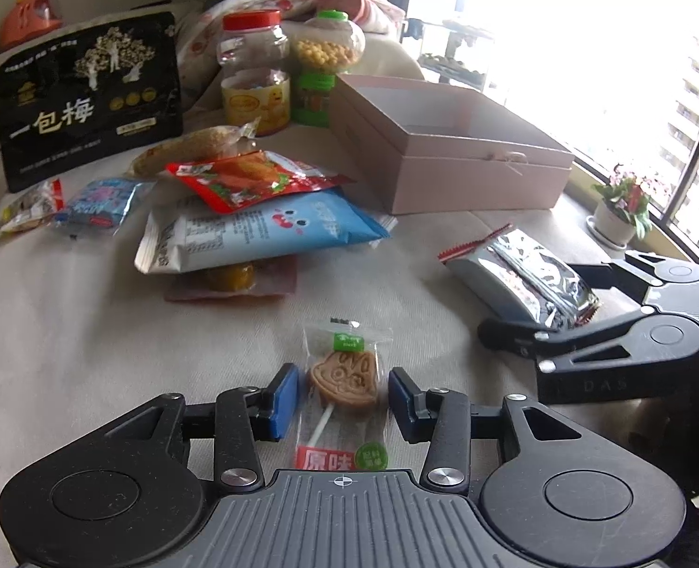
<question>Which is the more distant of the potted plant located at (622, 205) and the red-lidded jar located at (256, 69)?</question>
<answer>the potted plant</answer>
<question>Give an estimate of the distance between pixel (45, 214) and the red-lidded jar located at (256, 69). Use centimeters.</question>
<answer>26.7 centimeters</answer>
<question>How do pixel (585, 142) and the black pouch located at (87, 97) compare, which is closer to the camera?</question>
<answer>the black pouch located at (87, 97)</answer>
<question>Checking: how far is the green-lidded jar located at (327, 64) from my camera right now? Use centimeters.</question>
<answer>35.5 centimeters</answer>
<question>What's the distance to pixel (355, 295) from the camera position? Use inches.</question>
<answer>8.3 inches</answer>
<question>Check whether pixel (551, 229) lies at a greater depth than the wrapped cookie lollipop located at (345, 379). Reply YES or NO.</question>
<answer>YES</answer>
